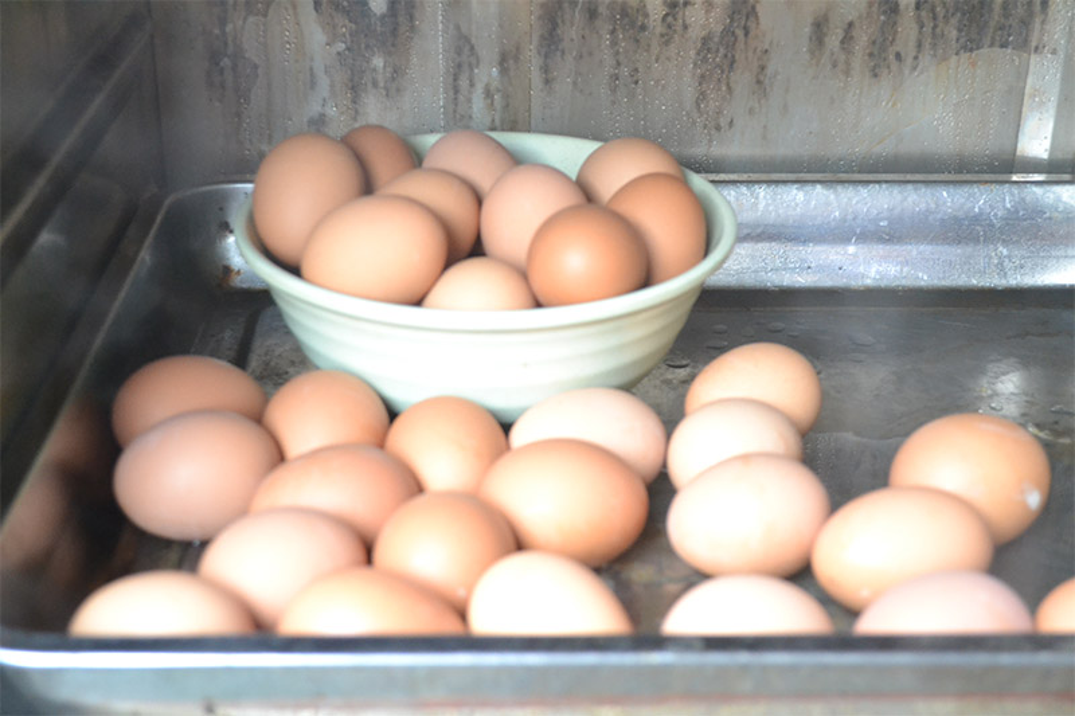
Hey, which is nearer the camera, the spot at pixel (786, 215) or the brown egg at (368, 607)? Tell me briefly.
Closer: the brown egg at (368, 607)

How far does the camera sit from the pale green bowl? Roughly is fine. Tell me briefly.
The pale green bowl sits about 66 centimetres away.

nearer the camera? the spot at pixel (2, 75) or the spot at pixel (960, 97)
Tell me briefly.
It's the spot at pixel (2, 75).

